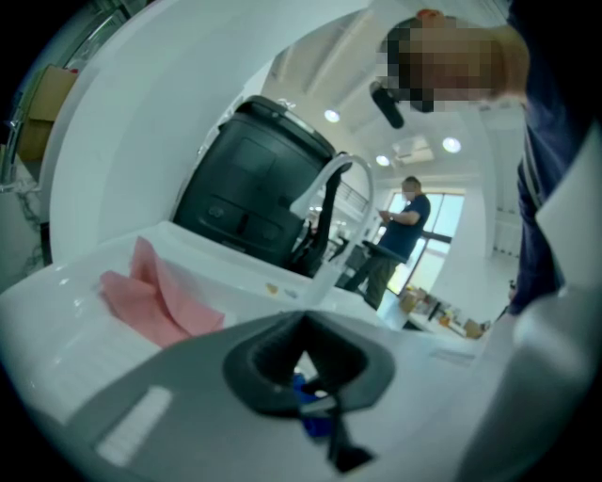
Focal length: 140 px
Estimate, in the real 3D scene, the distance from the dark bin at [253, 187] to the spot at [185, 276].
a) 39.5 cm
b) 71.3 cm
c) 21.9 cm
a

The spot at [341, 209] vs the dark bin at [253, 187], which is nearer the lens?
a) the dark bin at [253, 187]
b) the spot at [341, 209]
a

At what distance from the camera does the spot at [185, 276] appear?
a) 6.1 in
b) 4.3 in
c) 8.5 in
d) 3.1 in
c

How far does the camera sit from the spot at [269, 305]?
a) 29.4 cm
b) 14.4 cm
a

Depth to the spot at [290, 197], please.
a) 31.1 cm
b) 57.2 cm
b

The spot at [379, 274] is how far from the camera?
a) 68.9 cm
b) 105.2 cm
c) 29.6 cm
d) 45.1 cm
b

